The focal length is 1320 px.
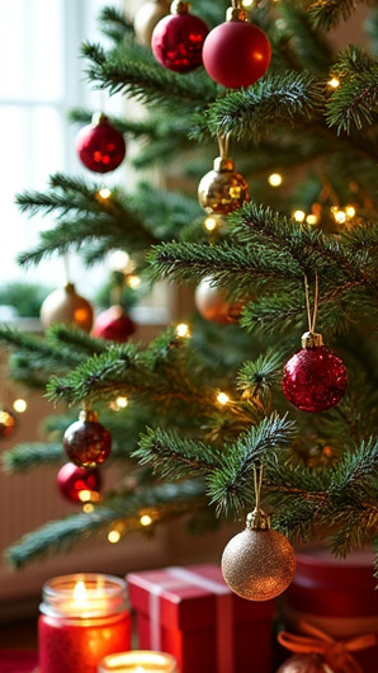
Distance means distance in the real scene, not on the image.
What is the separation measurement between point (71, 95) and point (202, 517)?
3.95 feet

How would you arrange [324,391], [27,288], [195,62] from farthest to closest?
[27,288] > [195,62] > [324,391]

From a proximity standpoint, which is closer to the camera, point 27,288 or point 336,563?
point 336,563

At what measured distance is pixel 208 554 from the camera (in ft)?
9.34

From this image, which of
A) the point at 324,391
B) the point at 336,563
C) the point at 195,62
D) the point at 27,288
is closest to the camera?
the point at 324,391

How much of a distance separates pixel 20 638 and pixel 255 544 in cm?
115

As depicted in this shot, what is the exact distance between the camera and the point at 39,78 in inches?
113

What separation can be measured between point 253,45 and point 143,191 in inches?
28.3

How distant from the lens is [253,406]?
1656mm

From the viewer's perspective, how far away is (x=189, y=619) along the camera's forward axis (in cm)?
191

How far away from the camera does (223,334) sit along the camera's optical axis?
2151 mm

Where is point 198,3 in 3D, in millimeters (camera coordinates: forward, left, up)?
(2015, -15, 492)

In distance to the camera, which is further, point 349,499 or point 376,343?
point 376,343

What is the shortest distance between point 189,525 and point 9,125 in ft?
3.72

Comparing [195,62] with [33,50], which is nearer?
[195,62]

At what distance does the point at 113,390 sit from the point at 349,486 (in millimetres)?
367

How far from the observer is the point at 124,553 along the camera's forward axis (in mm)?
2703

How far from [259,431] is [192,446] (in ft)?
0.41

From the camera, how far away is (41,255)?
196cm

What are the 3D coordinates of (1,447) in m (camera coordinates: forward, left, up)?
(2.57, 0.36, -0.22)

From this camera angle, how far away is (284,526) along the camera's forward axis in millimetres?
1502

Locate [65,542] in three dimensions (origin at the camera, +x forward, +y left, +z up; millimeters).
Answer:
(2038, 193, -320)

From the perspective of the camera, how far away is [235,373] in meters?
1.97
